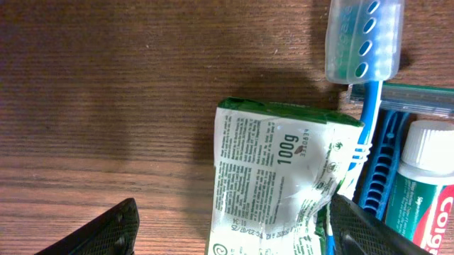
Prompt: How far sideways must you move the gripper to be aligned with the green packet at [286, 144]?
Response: Right: 2.2 cm

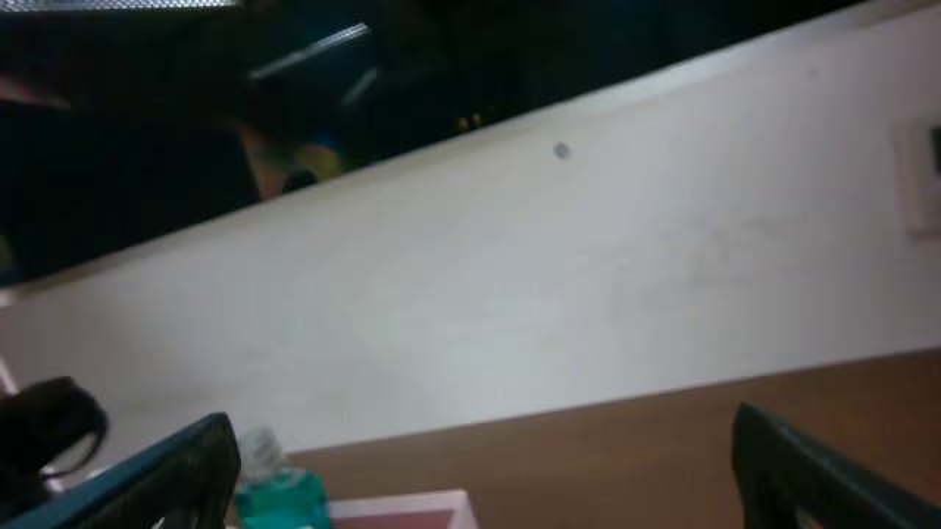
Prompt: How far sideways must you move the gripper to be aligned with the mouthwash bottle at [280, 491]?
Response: Left: 14.7 cm

